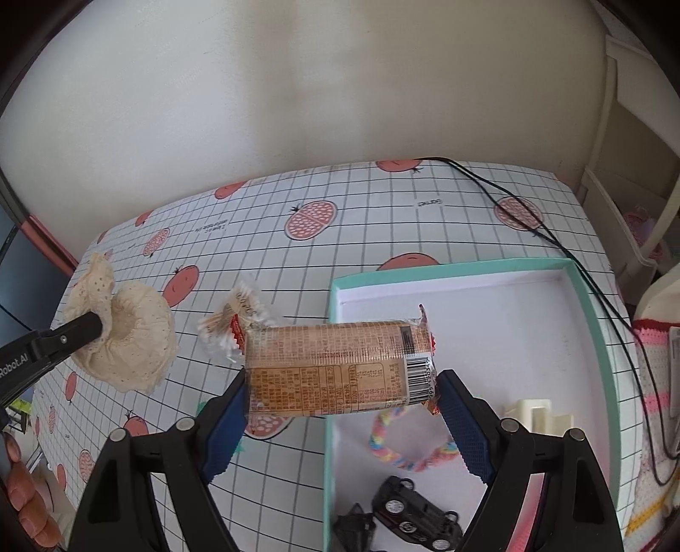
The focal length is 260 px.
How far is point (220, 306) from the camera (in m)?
0.27
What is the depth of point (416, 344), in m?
0.11
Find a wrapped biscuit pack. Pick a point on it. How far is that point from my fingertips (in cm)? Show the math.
Where the fingertips would meet: pixel (345, 371), depth ≈ 12.9 cm
Wrapped biscuit pack: pixel (336, 367), depth ≈ 10.3 cm
Forward = object depth − fingertip depth = 10.3 − 12.9 = -2.6 cm
Right of the fingertips ≈ -0.4 cm
Down from the fingertips ≈ -0.9 cm
Total distance = √(forward² + right² + down²) = √((-2.6)² + (-0.4)² + (-0.9)²) = 2.8 cm
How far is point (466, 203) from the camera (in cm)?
27.3
